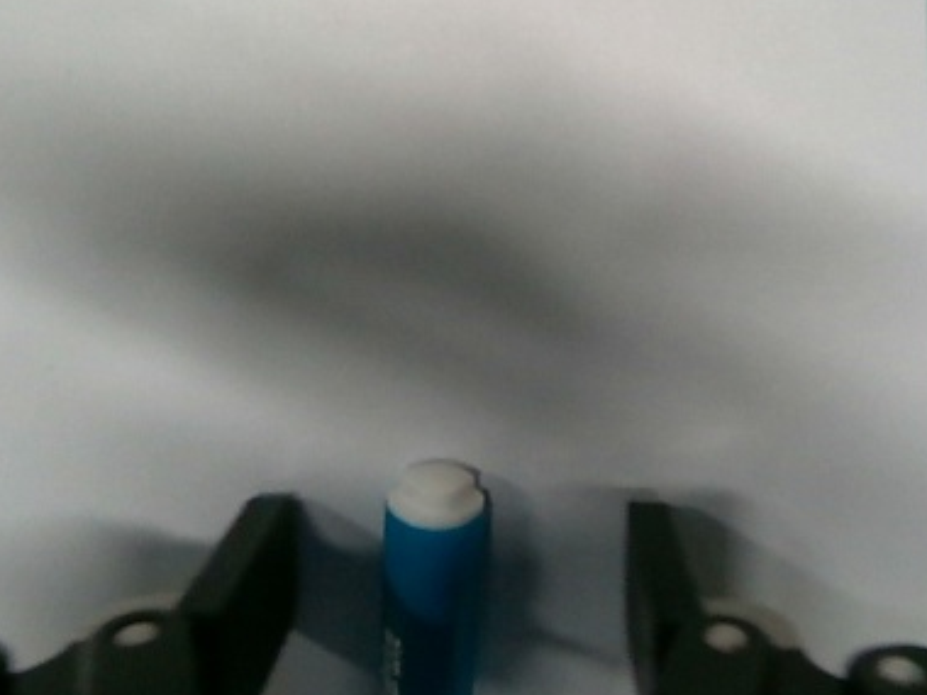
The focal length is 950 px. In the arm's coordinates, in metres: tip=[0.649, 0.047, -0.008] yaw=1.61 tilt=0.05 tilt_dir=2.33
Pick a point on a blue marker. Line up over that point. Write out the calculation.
Blue marker: at (437, 508)
Going straight down, the gripper lands at: (465, 552)
Offset right in the picture ≈ -0.003 m
Offset up in the picture ≈ 0.013 m
Picture right, in the arm's axes = (cos(yaw), sin(yaw)) = (cos(1.61), sin(1.61)) = (-0.039, 0.999)
Picture up, in the arm's axes = (-sin(yaw), cos(yaw)) = (-0.999, -0.039)
Move = offset right × picture right + offset up × picture up = -0.003 × (-0.039, 0.999) + 0.013 × (-0.999, -0.039) = (-0.013, -0.004) m
Target = tip + move = (0.649, 0.047) + (-0.013, -0.004) = (0.636, 0.043) m
Length of the move = √((-0.013)² + (-0.004)²) = 0.014 m
Already lined up (within 0.02 m)? 0.014 < 0.02, so yes
